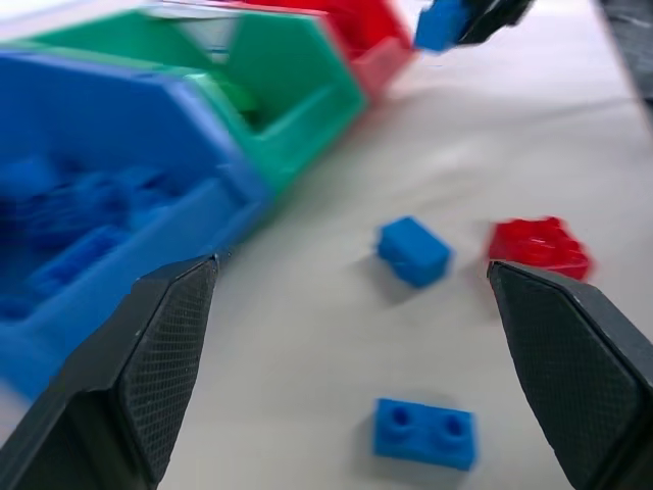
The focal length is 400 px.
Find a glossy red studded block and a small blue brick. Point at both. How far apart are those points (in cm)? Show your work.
Glossy red studded block: pixel (543, 244), depth ≈ 18.0 cm
Small blue brick: pixel (418, 433), depth ≈ 12.7 cm
Difference across the image ≈ 9.1 cm
Depth difference = 18.0 − 12.7 = 5.3 cm
Total distance = √(difference across the image² + depth difference²) = √(9.1² + 5.3²) = 10.5 cm
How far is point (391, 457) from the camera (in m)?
0.13
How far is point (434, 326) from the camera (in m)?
0.17
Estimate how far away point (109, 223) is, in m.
0.20
